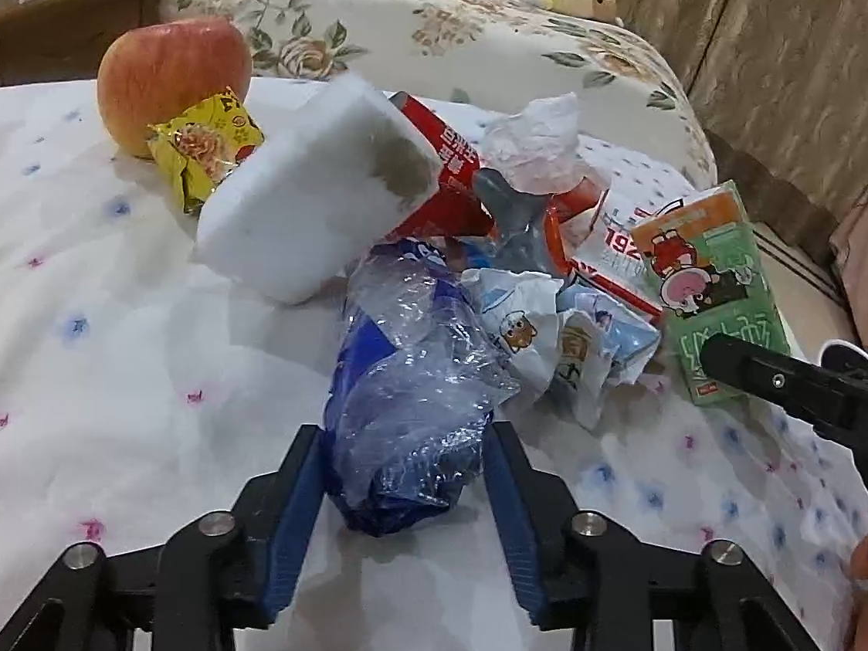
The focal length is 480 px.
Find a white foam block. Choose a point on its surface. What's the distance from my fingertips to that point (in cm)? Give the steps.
Where the fingertips would meet: pixel (400, 439), depth ≈ 13.1 cm
White foam block: pixel (309, 194), depth ≈ 13.7 cm
Ahead = object depth - fingertip depth = 13.7 - 13.1 = 0.6 cm
Right of the fingertips ≈ -2.7 cm
Down from the fingertips ≈ -7.1 cm
Straight-line distance = √(ahead² + right² + down²) = √(0.6² + (-2.7)² + (-7.1)²) = 7.6 cm
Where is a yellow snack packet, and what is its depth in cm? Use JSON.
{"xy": [205, 147], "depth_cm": 18.4}
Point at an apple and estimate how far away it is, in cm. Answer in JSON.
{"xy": [170, 78], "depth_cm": 19.7}
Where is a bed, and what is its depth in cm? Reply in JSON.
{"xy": [38, 348], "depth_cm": 14.1}
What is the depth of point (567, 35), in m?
0.827
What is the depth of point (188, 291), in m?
0.176
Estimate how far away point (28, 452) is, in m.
0.114
